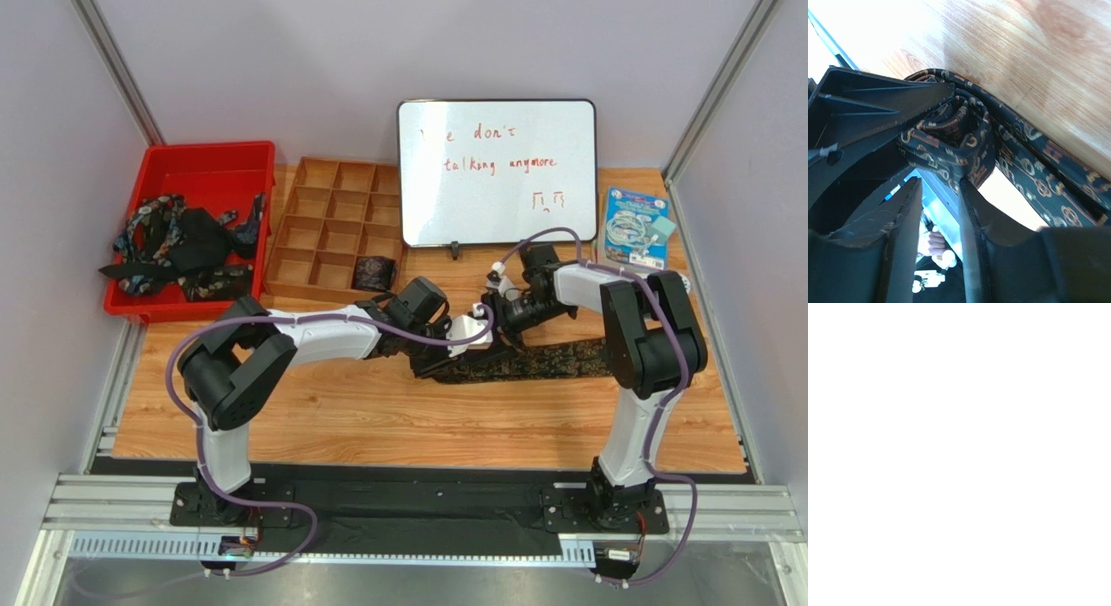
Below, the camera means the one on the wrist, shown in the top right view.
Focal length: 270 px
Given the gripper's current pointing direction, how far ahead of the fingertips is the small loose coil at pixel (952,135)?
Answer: 0.023 m.
